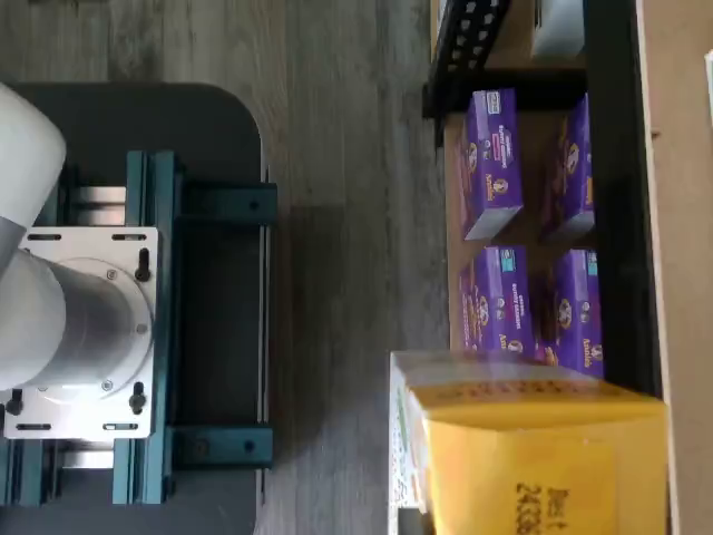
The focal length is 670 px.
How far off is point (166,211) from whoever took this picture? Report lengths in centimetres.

62.3cm

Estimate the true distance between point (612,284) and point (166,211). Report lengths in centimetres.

42.5cm

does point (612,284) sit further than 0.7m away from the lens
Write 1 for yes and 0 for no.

0

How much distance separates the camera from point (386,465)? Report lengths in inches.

38.4in

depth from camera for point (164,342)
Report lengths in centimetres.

60.7cm

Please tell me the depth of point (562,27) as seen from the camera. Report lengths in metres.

0.879m

